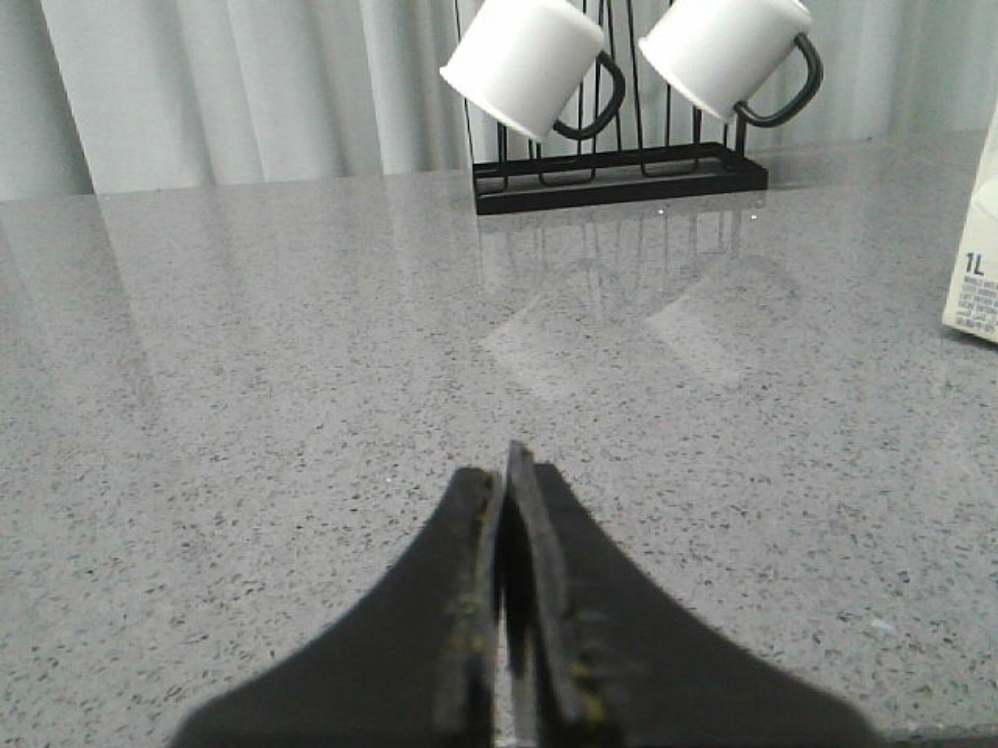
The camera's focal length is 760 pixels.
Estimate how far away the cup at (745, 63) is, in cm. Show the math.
True span ≈ 11.5 cm
Edges: (651, 63), (821, 63)
Apparent span = 821 − 651 = 170 px
Depth = focal length × true span / apparent span = 760 × 11.5 / 170 = 51.4 cm
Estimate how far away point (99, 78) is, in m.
0.72
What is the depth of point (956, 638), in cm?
19.1
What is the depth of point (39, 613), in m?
0.22
